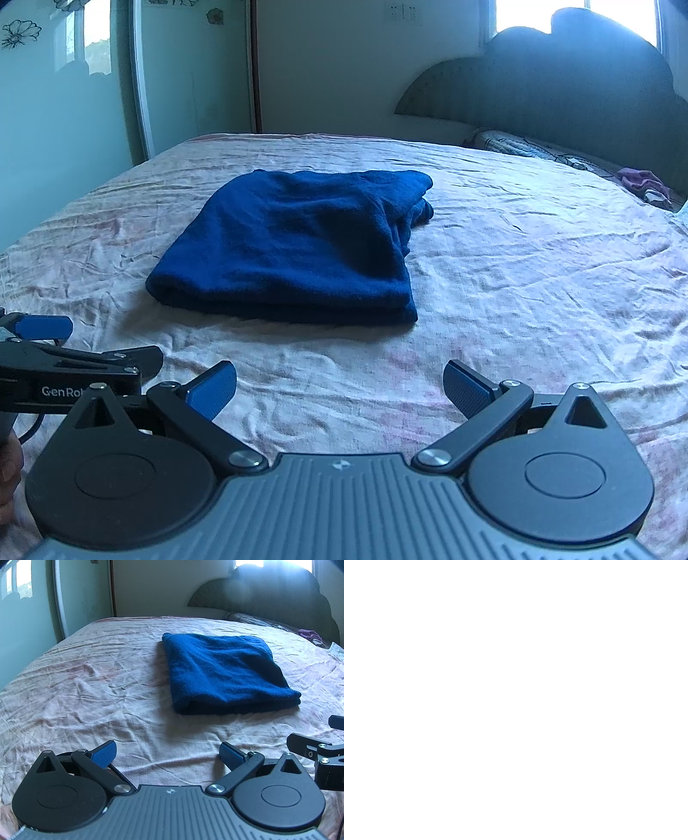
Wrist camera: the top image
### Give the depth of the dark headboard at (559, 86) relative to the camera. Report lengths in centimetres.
Roughly 101.5 cm from the viewpoint.

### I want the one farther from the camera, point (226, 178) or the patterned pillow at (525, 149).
The patterned pillow at (525, 149) is further away.

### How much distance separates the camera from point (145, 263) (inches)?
Its depth is about 10.9 in.

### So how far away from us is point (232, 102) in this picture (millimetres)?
Its depth is about 1317 mm.

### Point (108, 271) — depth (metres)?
0.267 m, roughly.

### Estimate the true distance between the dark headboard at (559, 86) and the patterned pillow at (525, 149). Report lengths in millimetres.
Approximately 675 mm.

